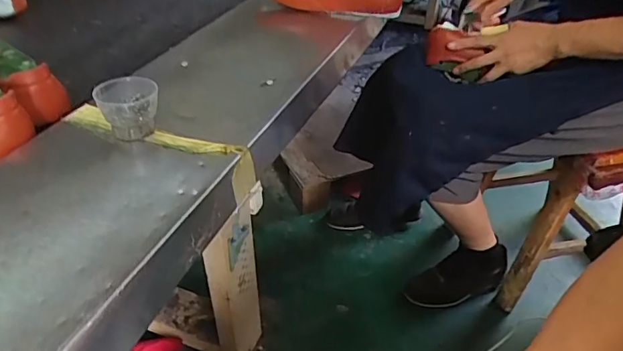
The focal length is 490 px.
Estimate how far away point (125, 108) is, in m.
0.493
